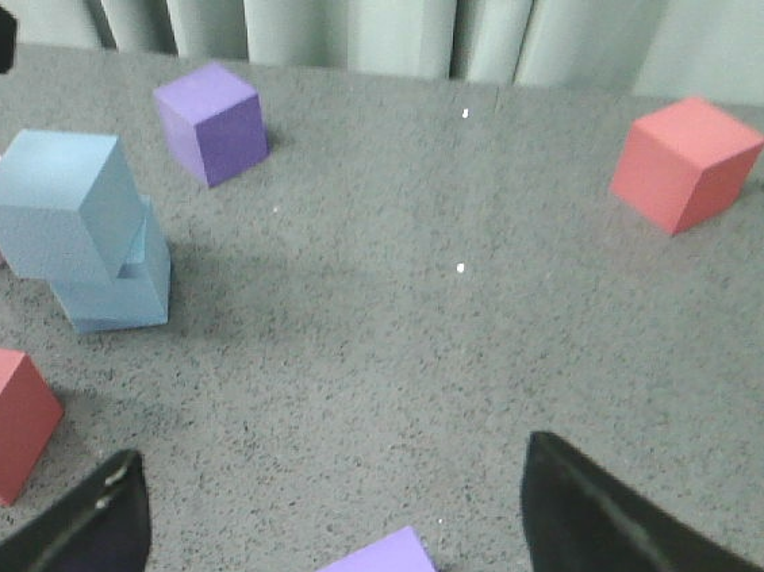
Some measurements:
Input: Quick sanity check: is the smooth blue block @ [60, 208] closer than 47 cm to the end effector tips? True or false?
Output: True.
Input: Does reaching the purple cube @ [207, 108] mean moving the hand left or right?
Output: left
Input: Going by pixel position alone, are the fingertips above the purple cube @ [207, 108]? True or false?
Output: False.
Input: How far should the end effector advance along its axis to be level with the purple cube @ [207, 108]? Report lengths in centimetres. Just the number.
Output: 42.0
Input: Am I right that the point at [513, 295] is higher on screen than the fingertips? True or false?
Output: True.
